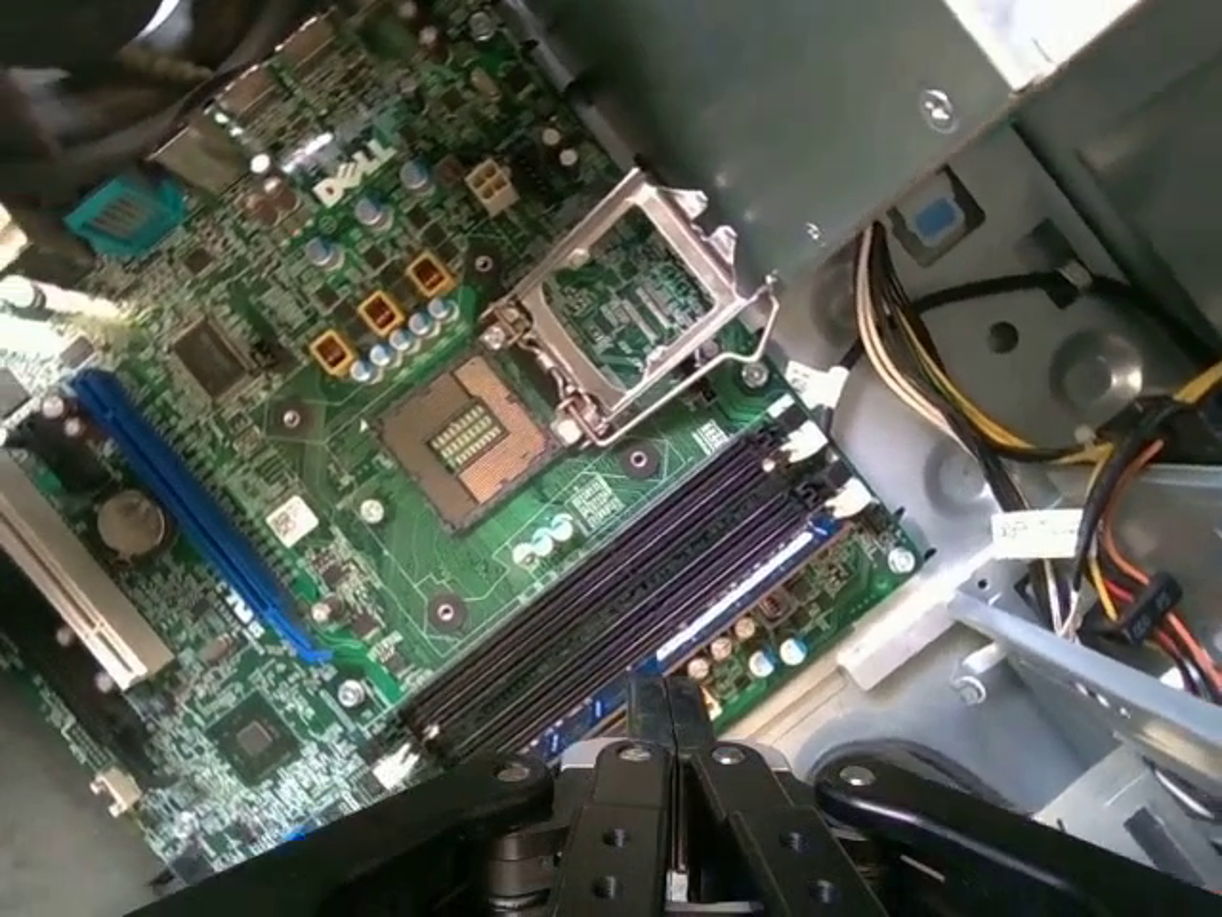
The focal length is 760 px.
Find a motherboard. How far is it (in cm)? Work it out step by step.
Location: (409, 440)
Edge pixels: (44, 716), (714, 231)
Size in the image = √((714 − 44)² + (716 − 231)²) = 827 px
True size ≈ 24.9 cm
Depth = focal length × true size ÷ size in the image = 760 × 24.9 ÷ 827 = 22.9 cm
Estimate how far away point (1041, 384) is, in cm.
23.7
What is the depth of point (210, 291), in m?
0.226
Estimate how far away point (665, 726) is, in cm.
13.4
